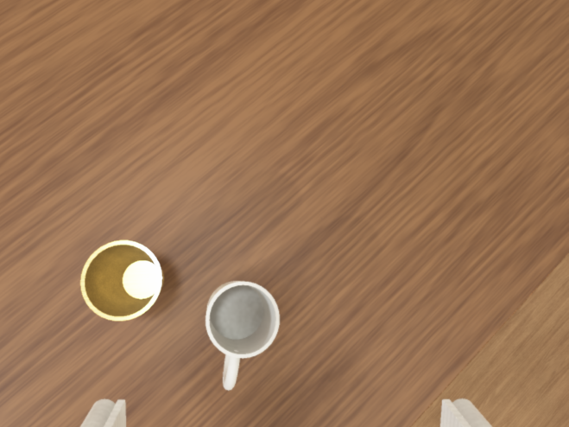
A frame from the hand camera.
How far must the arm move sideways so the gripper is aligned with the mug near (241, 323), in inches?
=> 0.8 inches to the left
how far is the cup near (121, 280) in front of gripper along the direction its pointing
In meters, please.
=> 0.337 meters
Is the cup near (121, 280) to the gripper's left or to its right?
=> Left
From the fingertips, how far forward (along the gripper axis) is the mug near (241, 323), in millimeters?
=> 339 millimeters
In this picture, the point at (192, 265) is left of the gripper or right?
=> Left
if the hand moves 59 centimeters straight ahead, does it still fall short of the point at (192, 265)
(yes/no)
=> No
